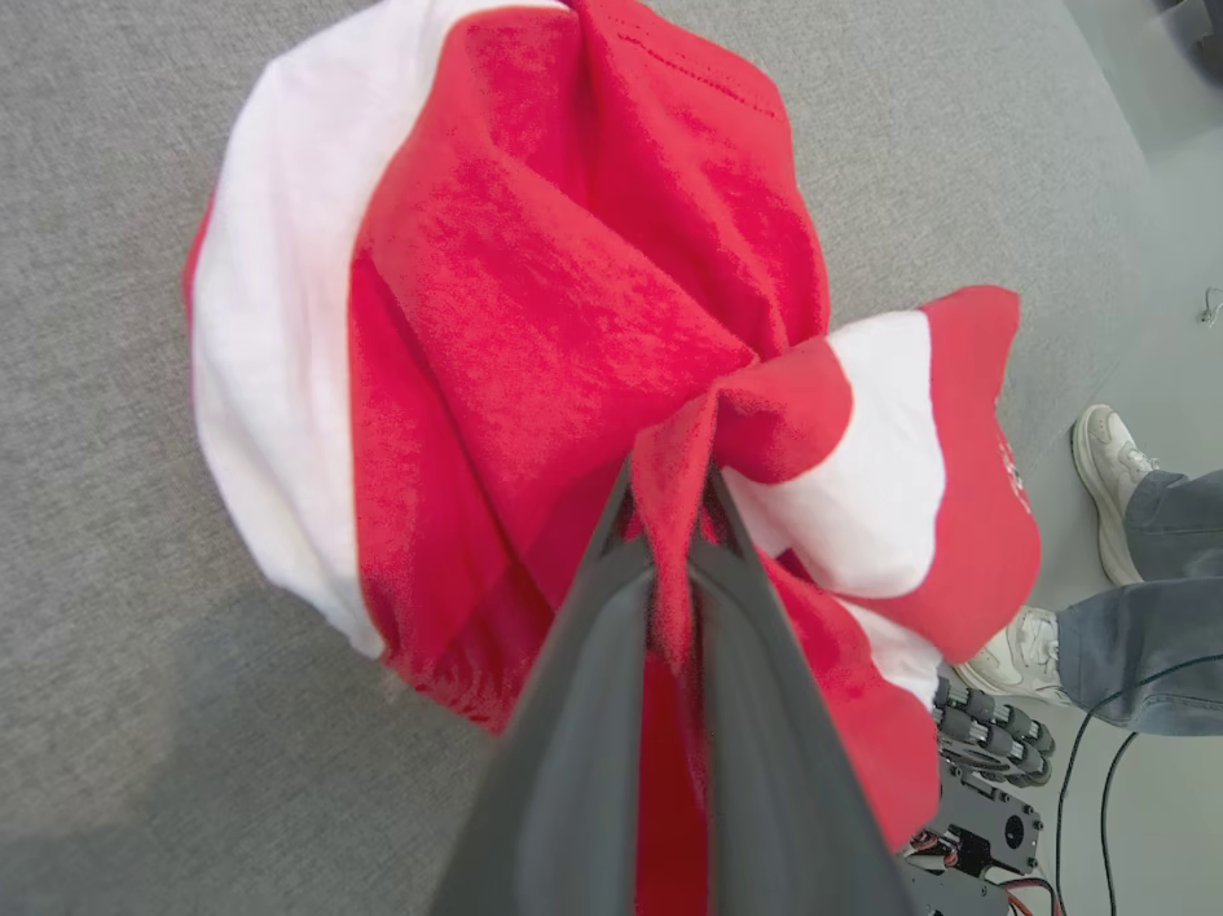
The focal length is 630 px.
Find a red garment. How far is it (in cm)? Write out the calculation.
Location: (462, 312)
Endpoints: (253, 92), (931, 693)
Span in the image = √((931 − 253)² + (693 − 92)²) = 906 px
True span ≈ 18.7 cm
Distance from the camera = focal length × true span / span in the image = 630 × 18.7 / 906 = 13.0 cm
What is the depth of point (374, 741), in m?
0.137
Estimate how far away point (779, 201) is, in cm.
17.8
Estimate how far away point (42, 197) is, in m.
0.121
